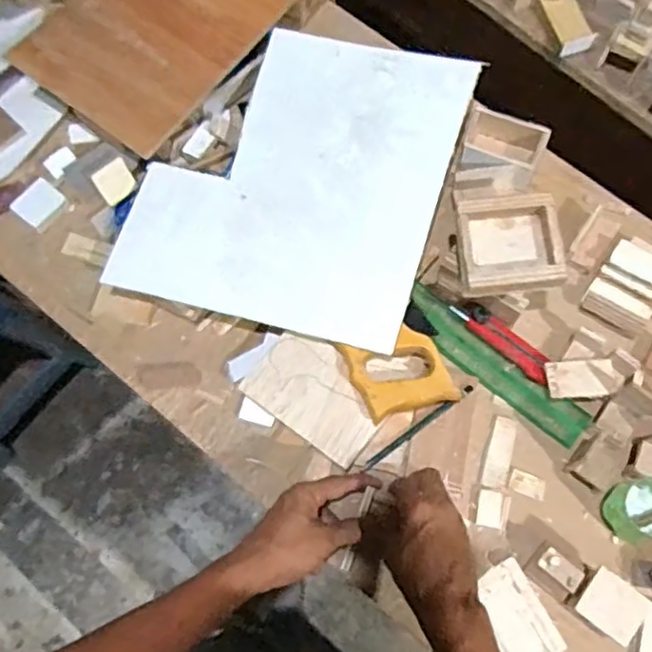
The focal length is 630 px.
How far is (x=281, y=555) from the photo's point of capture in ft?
1.703

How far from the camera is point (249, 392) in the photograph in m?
0.651

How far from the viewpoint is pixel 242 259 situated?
0.706 meters

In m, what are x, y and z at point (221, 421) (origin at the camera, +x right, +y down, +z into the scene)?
(-0.108, 0.102, 0.674)

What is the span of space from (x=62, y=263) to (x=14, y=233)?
0.202 feet

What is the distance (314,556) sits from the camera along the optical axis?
0.535 metres

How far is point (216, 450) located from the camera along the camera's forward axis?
660mm

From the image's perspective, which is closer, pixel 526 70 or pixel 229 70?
pixel 229 70

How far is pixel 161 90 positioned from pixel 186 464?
90.2 cm

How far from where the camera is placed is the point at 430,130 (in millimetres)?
693

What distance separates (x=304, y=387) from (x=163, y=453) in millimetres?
888

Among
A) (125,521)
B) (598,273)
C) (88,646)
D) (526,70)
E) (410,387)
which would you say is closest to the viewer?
(88,646)

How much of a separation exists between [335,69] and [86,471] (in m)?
1.067

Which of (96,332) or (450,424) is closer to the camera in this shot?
(450,424)

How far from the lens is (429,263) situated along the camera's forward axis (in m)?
0.700

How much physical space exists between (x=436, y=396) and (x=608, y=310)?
0.235 meters

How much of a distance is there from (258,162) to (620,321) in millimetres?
435

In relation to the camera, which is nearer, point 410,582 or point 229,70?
point 410,582

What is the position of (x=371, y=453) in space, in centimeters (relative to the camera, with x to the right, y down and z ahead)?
(4.7, 13.1, 63.4)

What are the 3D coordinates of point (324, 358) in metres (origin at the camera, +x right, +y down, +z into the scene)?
(0.000, 0.035, 0.644)

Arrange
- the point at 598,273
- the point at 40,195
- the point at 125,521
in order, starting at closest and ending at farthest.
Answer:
the point at 598,273 < the point at 40,195 < the point at 125,521

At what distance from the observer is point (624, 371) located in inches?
25.20

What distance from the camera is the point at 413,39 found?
103.4 cm
